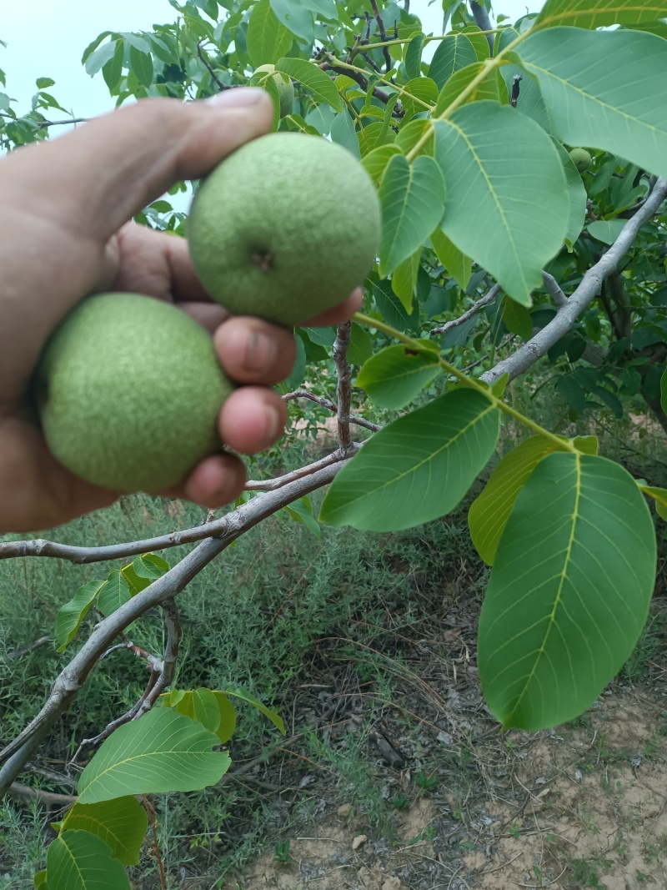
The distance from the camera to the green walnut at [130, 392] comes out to 20.1 centimetres.
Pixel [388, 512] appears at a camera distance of 23.5 centimetres.
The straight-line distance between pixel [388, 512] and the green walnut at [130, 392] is 7.9 centimetres.
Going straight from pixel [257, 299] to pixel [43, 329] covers 6.1 centimetres.
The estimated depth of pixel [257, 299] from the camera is 21.6 centimetres.
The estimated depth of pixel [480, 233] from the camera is 22.2 centimetres.
